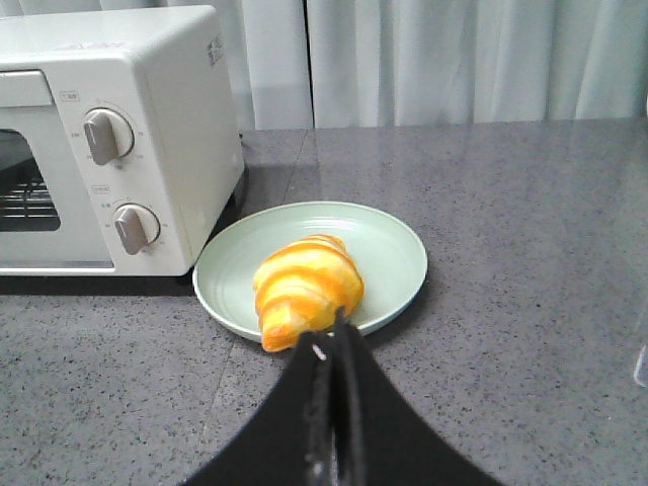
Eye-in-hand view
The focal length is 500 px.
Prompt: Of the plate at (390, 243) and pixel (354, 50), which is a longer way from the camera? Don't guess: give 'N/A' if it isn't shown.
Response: pixel (354, 50)

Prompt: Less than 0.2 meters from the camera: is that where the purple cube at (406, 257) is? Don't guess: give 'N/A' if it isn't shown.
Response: N/A

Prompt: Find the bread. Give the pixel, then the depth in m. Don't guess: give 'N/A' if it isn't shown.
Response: (303, 286), 0.341 meters

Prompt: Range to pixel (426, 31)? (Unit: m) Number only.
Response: 0.676

